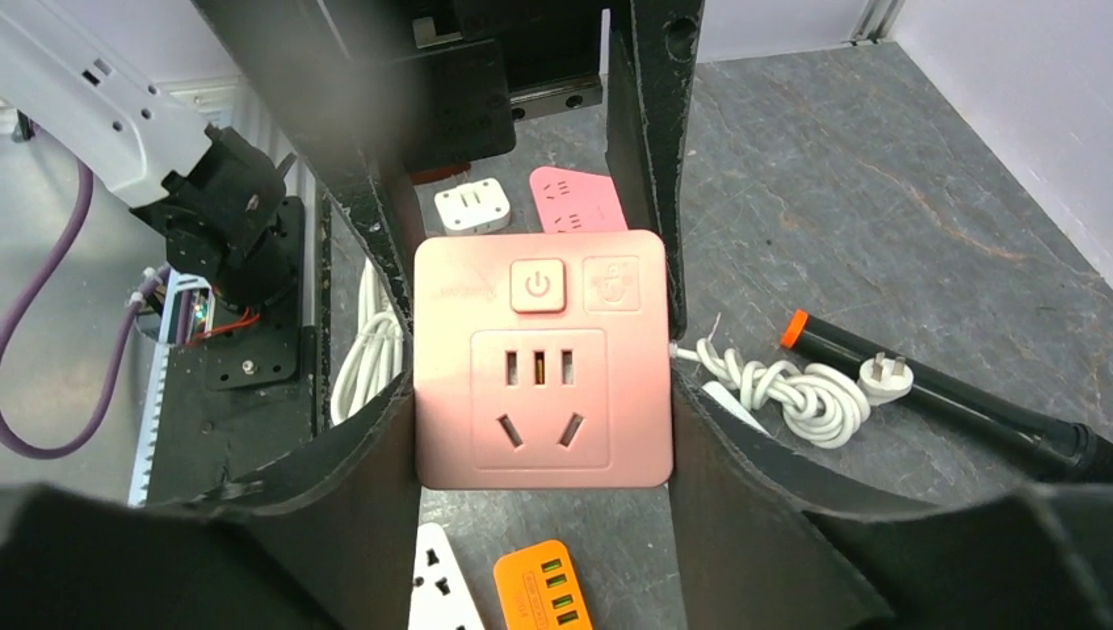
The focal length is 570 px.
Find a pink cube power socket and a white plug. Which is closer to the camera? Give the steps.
Pink cube power socket: at (538, 305), depth ≈ 12.8 cm
White plug: at (473, 206), depth ≈ 53.3 cm
Comparison: 12.8 < 53.3
Answer: pink cube power socket
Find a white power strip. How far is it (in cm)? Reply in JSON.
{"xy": [435, 589], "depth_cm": 10.0}
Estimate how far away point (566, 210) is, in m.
0.511
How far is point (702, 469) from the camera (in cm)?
8.4
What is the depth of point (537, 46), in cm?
16.0
